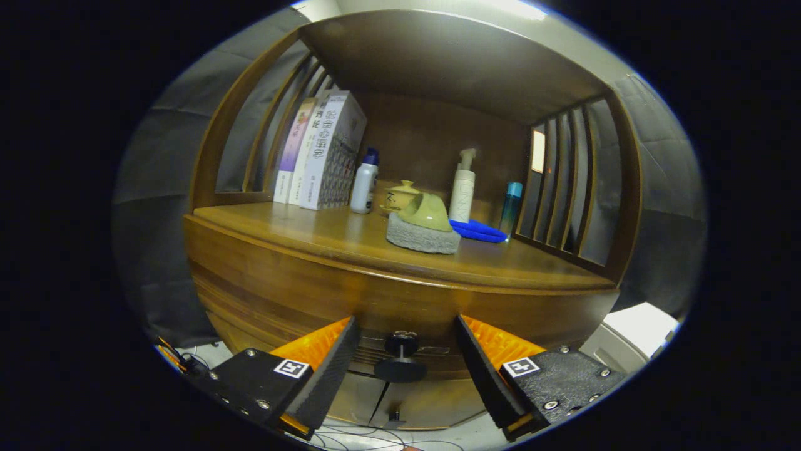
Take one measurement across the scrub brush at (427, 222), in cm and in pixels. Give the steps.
Actual span ≈ 6.6 cm
Edges: (389, 215), (451, 227)
Span in pixels = √((451 - 389)² + (227 - 215)²) = 63 px
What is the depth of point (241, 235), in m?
0.130
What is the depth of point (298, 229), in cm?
16.8
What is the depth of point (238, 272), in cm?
13.2
